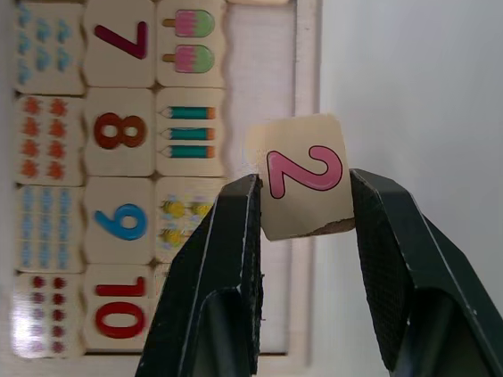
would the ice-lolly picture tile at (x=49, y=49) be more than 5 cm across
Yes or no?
No.
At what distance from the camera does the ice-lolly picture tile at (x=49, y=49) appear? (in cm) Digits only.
13.7
